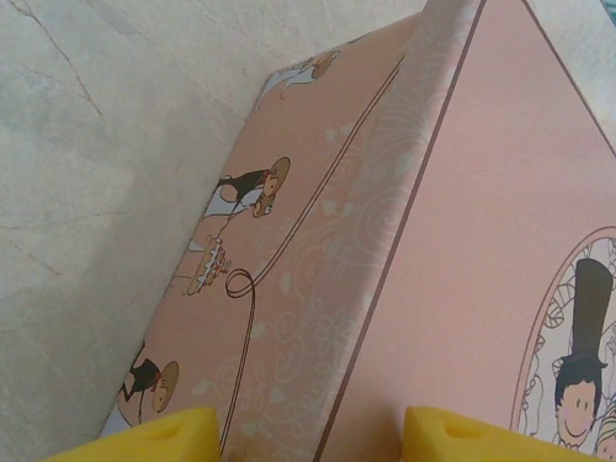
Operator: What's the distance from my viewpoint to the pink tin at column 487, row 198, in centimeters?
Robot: approx. 11.1 cm
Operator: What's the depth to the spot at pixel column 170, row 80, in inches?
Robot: approx. 6.0 in
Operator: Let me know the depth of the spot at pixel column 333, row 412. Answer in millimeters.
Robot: approx. 82 mm
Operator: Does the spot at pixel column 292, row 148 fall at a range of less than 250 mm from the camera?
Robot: yes
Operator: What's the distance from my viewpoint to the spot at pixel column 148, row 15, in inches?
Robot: approx. 5.8 in
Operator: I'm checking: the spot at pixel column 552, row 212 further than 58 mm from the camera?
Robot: yes
